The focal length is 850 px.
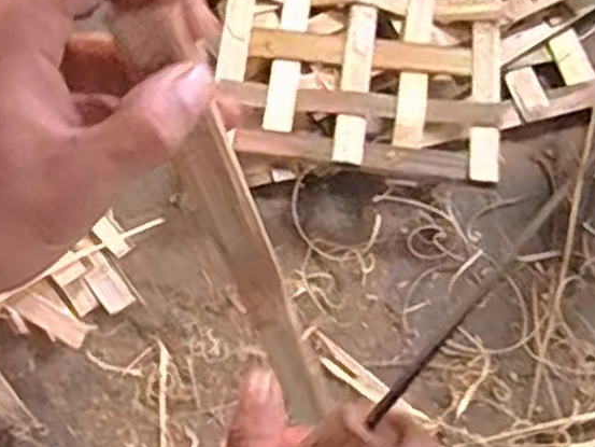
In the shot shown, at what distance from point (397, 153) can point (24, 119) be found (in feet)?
1.50

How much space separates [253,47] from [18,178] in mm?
483

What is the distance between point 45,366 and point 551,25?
51.3cm

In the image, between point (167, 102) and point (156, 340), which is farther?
point (156, 340)

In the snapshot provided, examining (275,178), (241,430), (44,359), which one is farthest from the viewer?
(275,178)

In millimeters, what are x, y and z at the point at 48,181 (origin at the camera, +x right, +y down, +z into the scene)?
(-70, -12, 238)

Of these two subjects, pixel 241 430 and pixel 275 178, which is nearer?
pixel 241 430

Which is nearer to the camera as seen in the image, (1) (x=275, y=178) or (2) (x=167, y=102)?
(2) (x=167, y=102)

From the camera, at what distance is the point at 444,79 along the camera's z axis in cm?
71.3

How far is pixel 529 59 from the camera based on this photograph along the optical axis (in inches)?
29.22

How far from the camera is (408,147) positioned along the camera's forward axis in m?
0.67

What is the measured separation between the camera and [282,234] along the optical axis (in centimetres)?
67.8

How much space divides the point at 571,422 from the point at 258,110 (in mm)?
338

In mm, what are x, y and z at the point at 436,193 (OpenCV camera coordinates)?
(110, -24, 676)

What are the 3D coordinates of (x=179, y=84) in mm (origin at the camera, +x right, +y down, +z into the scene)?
(-35, -41, 254)

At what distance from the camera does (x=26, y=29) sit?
0.749 ft

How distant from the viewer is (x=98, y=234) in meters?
0.65

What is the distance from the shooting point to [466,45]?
2.356 feet

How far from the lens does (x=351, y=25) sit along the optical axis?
0.72 m

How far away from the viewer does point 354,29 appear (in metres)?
0.72

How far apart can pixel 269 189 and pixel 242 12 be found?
0.494ft

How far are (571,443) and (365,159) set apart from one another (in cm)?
25.8

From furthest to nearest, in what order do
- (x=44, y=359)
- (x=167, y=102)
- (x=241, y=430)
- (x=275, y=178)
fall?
1. (x=275, y=178)
2. (x=44, y=359)
3. (x=241, y=430)
4. (x=167, y=102)
